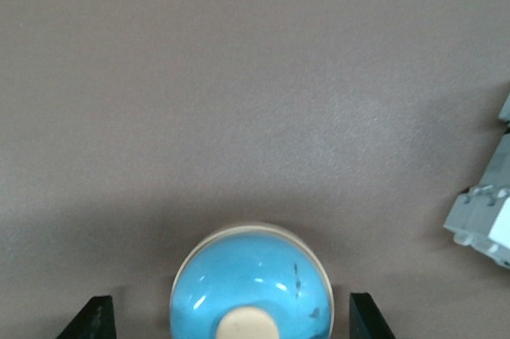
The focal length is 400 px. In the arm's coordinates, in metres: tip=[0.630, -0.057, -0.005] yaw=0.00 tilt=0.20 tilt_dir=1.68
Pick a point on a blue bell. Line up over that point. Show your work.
Blue bell: pixel (252, 313)
Going straight down, the gripper lands at: (231, 302)
Error right in the picture ~ 0.010 m
Error up in the picture ~ 0.006 m (measured parallel to the ground, though from here the point appears below the landing spot)
Picture right, in the arm's axes = (cos(yaw), sin(yaw)) = (cos(0.00), sin(0.00)) = (1.000, 0.000)
Picture up, in the arm's axes = (-sin(yaw), cos(yaw)) = (0.000, 1.000)
Move = error right * picture right + error up * picture up = 0.010 * (1.000, 0.000) + 0.006 * (0.000, 1.000) = (0.010, 0.006) m
Target = tip + move = (0.630, -0.057) + (0.010, 0.006) = (0.640, -0.051) m
Length of the move = sqrt(0.010**2 + 0.006**2) = 0.012 m
Lined up before the move (within 0.02 m)? 0.012 < 0.02, so yes
